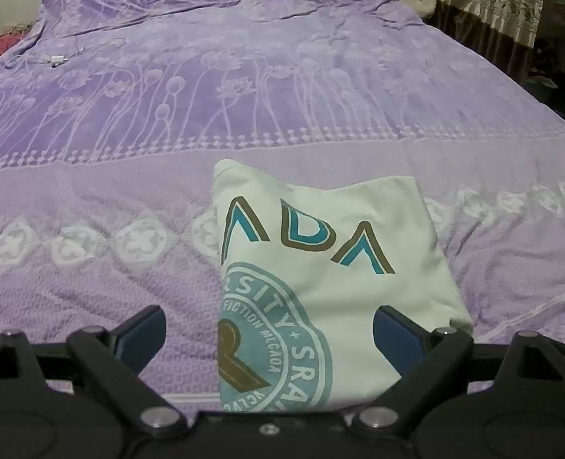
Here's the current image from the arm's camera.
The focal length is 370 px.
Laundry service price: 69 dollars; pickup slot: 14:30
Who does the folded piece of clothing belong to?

I can't tell who owns it from the photo.

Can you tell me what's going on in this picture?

A folded white garment with printed letters and a round emblem lies on a patterned purple cover, with a dark gripper in the foreground.

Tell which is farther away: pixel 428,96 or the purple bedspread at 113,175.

pixel 428,96

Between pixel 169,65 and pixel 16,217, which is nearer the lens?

pixel 16,217

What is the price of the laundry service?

69 dollars

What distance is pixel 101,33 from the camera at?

1111 mm

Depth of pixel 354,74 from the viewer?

855 mm

